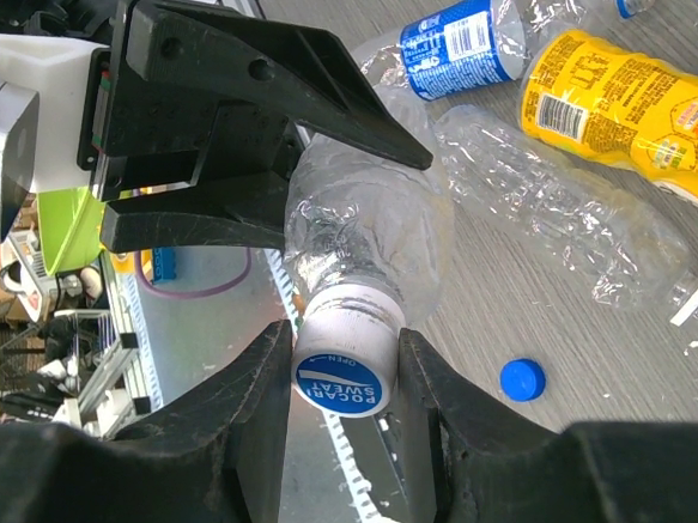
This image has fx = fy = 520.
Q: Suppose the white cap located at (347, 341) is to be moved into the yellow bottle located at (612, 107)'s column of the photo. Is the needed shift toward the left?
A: no
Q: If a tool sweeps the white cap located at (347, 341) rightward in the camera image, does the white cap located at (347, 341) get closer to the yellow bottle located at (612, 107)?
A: yes
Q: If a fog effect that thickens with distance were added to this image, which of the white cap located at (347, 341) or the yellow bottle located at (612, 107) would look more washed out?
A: the yellow bottle
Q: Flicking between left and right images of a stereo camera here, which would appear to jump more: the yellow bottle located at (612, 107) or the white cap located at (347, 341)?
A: the white cap
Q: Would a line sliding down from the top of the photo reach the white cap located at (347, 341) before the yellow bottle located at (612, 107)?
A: no
